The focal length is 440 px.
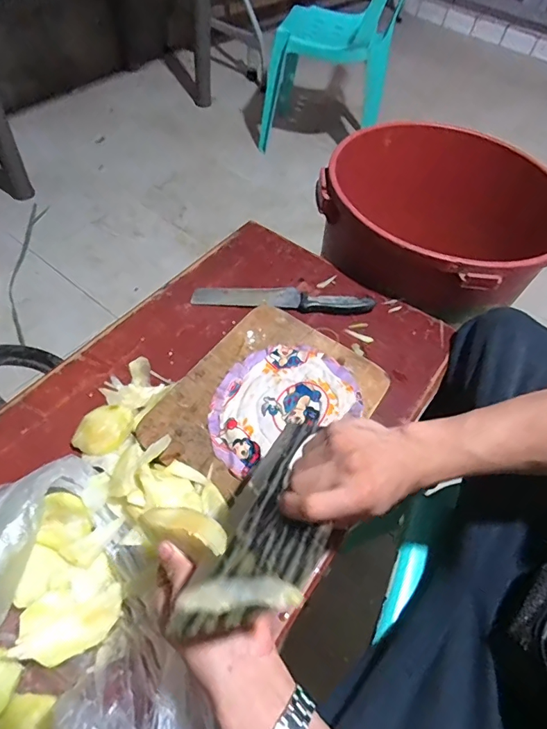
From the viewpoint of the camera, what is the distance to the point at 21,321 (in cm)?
119.0

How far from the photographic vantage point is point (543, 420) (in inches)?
14.12

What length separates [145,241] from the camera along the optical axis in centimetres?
144.4

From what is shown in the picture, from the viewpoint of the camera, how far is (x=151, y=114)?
5.772 ft

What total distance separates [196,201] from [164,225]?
0.166 m

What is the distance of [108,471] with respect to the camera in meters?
0.522

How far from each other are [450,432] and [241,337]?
0.347 meters

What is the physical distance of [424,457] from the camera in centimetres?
36.8

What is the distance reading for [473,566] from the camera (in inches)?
17.29

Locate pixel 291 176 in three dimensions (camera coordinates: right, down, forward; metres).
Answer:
(0.072, -0.742, 1.712)

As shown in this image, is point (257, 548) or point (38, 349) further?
point (38, 349)

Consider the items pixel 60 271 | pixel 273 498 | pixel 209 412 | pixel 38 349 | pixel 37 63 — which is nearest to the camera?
pixel 273 498

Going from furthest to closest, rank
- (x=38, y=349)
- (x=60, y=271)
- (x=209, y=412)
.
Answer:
1. (x=60, y=271)
2. (x=38, y=349)
3. (x=209, y=412)

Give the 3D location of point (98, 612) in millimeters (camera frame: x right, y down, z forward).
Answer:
(-174, 246, 433)

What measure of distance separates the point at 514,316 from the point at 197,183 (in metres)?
1.228

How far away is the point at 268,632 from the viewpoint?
1.081ft

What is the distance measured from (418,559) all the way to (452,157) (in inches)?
31.51

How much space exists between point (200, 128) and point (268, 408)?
163.5 centimetres

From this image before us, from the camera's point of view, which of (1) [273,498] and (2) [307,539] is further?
(1) [273,498]

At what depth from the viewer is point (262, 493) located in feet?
1.228

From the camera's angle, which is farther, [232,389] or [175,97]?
[175,97]

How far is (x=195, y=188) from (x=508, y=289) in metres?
1.161

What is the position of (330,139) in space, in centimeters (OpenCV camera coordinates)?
(24.4, -97.0, 187.9)
